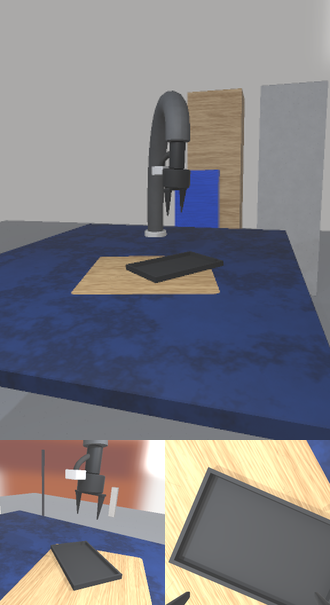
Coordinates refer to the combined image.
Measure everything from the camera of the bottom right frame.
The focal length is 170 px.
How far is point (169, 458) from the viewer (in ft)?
0.880

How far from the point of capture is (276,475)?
0.818ft

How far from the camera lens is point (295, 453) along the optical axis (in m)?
0.245

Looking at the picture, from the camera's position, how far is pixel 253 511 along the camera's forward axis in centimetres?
25.2

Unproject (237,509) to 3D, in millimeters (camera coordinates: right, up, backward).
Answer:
(-14, 19, -255)

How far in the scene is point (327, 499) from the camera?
24.1cm

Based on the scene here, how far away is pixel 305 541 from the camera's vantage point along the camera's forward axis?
24.4 cm

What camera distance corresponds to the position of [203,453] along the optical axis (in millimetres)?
262

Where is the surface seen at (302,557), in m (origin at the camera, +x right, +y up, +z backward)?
(0.081, -0.052, -0.245)

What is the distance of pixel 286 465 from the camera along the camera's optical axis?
24.7cm

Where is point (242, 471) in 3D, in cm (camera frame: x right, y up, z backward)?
(-0.7, 7.4, -25.5)

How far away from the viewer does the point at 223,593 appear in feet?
0.867
